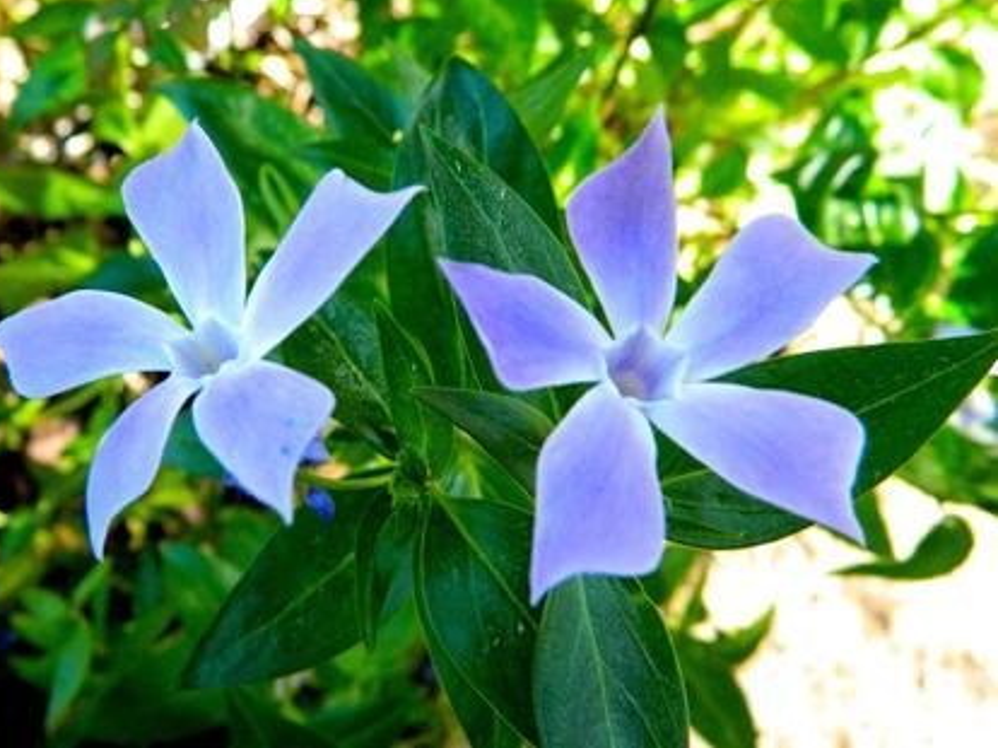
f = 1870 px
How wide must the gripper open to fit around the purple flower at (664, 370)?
42 millimetres

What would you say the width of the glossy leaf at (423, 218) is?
20 millimetres

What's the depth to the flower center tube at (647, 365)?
186 millimetres

